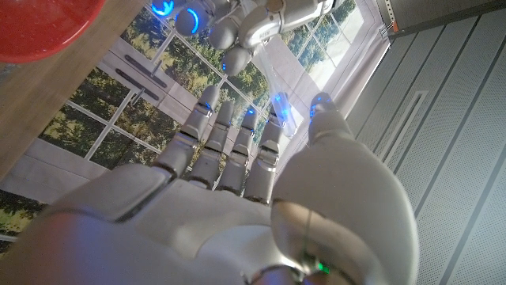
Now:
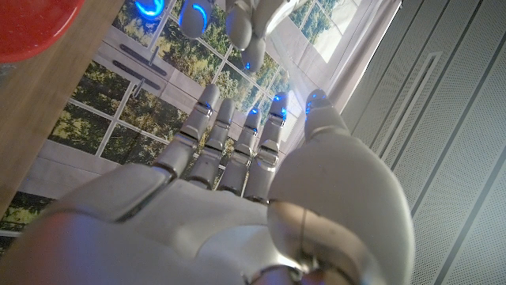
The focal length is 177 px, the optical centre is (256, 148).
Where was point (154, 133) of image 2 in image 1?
[147, 141]
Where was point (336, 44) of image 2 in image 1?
[330, 75]
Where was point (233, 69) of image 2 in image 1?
[232, 88]
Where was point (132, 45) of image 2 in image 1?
[136, 57]
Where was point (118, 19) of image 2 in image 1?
[126, 32]
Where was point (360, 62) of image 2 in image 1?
[351, 93]
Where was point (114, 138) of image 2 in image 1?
[106, 143]
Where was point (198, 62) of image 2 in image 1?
[199, 78]
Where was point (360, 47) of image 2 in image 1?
[352, 79]
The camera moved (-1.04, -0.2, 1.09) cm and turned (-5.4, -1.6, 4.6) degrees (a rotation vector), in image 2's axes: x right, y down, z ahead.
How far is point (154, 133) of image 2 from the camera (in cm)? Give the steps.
Same point in image 1: (147, 141)
Lens distortion: small
With the camera's turn undone = (147, 141) rotated by (5.4, 1.6, -4.6) degrees = (152, 133)
Parallax in x = 152 - 154 = -2 px, too small to triangulate
Estimated depth ≈ 57.6 cm
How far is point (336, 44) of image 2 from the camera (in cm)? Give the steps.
Same point in image 1: (330, 75)
Lens distortion: small, but non-square pixels can throw off triangulation
Estimated depth ≈ 78.3 cm
